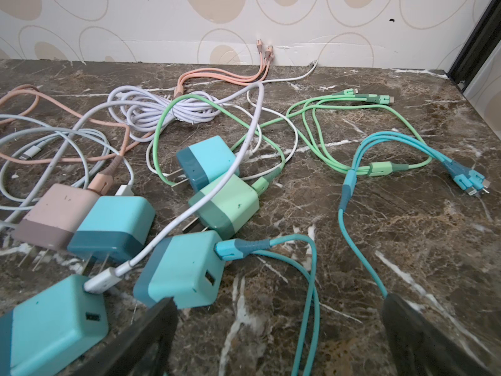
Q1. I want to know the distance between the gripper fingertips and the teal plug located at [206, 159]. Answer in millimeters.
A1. 137 millimeters.

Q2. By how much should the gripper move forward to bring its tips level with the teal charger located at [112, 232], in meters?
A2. 0.063 meters.

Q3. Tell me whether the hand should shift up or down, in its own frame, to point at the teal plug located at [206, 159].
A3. You'd move up.

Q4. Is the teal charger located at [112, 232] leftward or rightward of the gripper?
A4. Left, judging by the image.

